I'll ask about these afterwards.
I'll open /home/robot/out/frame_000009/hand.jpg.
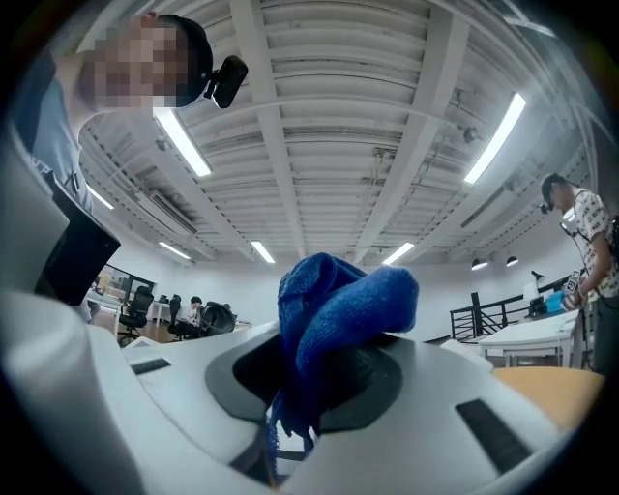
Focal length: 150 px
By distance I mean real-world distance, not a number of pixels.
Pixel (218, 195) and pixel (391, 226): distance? Estimated: 11.9 ft.
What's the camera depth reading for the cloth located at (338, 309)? The depth is 0.2 ft.
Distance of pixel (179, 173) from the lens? It's about 5.7 ft away.
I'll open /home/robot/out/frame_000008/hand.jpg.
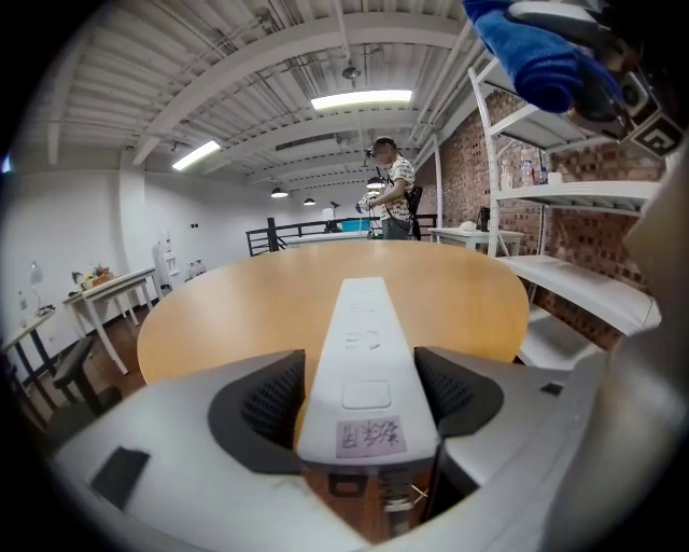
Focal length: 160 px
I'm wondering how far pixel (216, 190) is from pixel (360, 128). Estimated: 11.8 ft.
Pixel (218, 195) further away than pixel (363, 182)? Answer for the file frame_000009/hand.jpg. yes
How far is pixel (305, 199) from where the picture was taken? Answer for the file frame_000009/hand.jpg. Roughly 8.0 ft.
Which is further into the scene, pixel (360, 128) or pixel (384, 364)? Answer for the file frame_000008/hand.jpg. I'd go with pixel (360, 128).
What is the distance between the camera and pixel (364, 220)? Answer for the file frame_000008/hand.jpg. It's roughly 6.7 ft from the lens.
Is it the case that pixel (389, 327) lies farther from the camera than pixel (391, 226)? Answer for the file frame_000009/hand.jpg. no
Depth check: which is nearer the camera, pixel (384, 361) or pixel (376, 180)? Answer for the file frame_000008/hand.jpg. Pixel (384, 361), by the look of it.
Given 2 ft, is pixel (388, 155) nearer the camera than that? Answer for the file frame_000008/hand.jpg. no
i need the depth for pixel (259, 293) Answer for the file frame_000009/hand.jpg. It's about 12.6 ft away.
